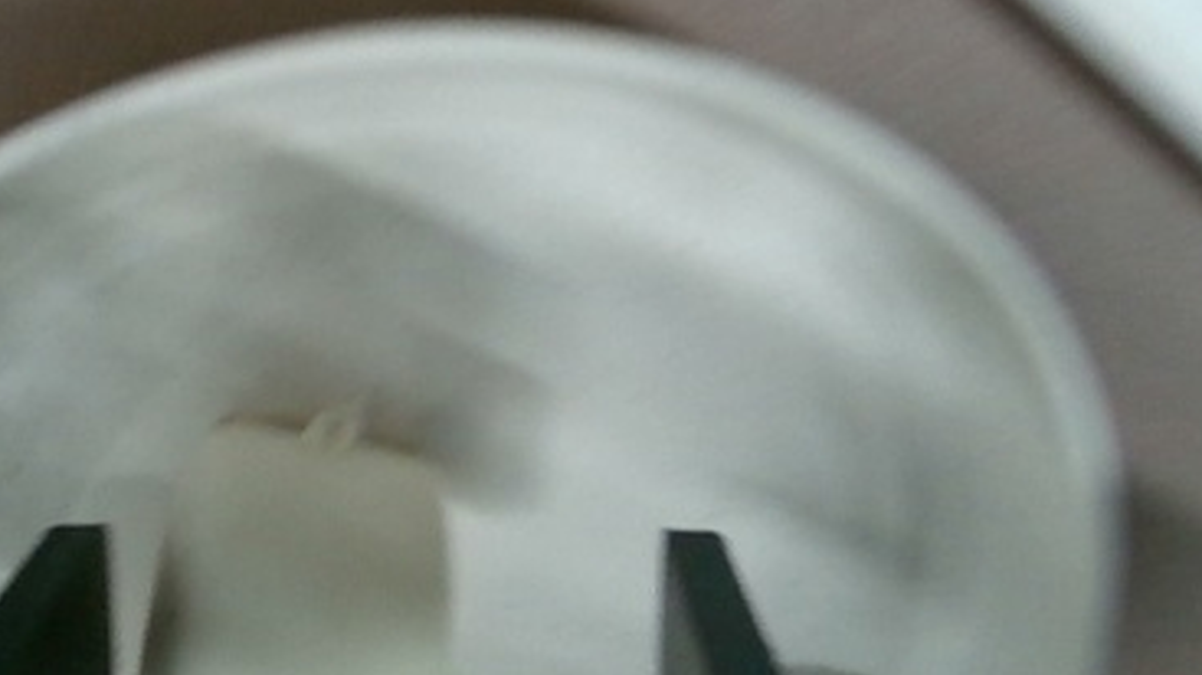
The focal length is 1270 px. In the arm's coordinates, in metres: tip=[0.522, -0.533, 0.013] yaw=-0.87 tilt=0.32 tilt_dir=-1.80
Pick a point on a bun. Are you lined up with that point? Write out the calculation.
Bun: at (289, 663)
Where the gripper would land: (382, 631)
Gap right in the image ≈ -0.013 m
Gap up in the image ≈ 0.015 m (measured in the arm's xy plane; from this camera angle, the point appears below the landing spot)
Image right, in the arm's axes = (cos(yaw), sin(yaw)) = (cos(-0.87), sin(-0.87)) = (0.645, -0.764)
Image up, in the arm's axes = (-sin(yaw), cos(yaw)) = (0.764, 0.645)
Move = gap right × image right + gap up × image up = -0.013 × (0.645, -0.764) + 0.015 × (0.764, 0.645) = (0.003, 0.020) m
Goal = tip + move = (0.522, -0.533) + (0.003, 0.020) = (0.525, -0.513) m
Distance to move = √(0.003² + 0.020²) = 0.02022 m
Lined up (within 0.02 m)? 0.02022 ≥ 0.02, so no
